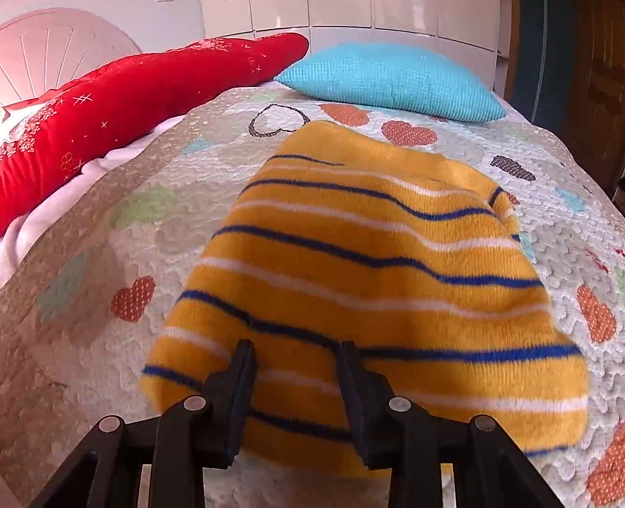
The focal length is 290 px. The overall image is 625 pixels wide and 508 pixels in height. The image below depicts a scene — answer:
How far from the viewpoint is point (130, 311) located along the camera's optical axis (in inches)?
7.19

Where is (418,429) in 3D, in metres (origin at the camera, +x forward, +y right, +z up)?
(0.063, 0.029, -0.045)

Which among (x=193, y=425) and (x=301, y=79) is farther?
(x=301, y=79)

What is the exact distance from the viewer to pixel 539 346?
9.2 cm

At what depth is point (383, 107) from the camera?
0.520 meters

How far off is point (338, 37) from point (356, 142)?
6.251 feet

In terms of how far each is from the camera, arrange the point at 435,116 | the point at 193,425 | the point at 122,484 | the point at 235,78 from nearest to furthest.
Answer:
the point at 122,484
the point at 193,425
the point at 435,116
the point at 235,78

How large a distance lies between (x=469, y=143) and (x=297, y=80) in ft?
1.061

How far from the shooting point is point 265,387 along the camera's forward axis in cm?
11.0

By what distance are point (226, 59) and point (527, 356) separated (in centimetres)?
84.2

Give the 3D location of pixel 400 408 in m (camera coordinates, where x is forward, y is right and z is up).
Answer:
(0.071, 0.026, -0.043)

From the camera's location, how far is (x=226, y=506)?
0.093 meters

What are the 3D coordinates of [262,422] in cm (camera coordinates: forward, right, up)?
(10.4, -2.0, -6.9)

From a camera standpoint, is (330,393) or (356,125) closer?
(330,393)

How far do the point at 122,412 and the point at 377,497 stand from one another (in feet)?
0.488

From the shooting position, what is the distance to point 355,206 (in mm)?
159

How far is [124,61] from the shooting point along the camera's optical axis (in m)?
0.726

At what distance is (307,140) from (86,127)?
43.6 centimetres

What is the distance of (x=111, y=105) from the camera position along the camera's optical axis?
0.404 metres

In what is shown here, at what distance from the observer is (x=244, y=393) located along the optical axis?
85mm

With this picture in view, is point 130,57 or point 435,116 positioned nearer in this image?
point 435,116

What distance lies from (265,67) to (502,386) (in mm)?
955

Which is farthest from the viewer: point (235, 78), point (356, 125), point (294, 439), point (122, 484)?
point (235, 78)
